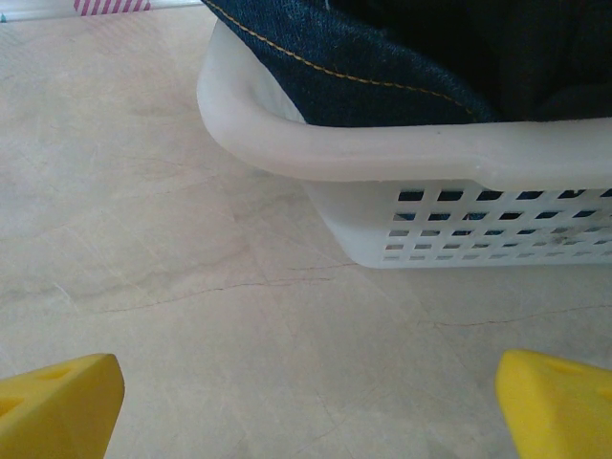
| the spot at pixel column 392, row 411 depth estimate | 13.9 cm |
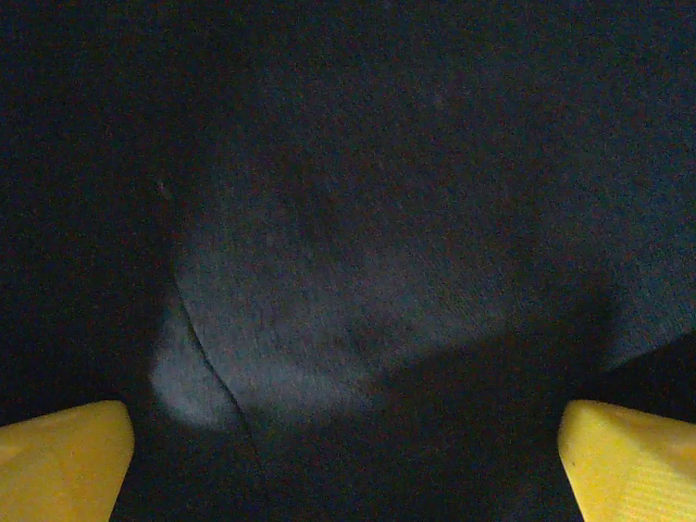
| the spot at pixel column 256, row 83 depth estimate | 7.9 cm |
